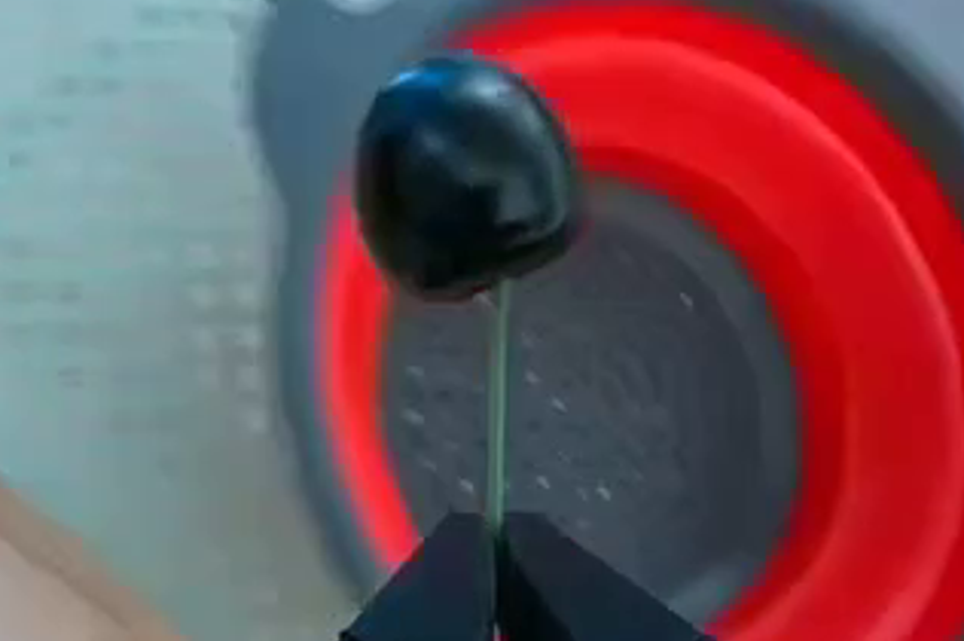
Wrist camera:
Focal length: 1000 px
**Question:** Jaw opening for the small dark round fruit?
**Answer:** The width across the small dark round fruit works out to 1 in.

**Question:** Which has the lower depth value, the small dark round fruit or the red bowl?
**Answer:** Between the small dark round fruit and the red bowl, the one that comes first in depth is the small dark round fruit.

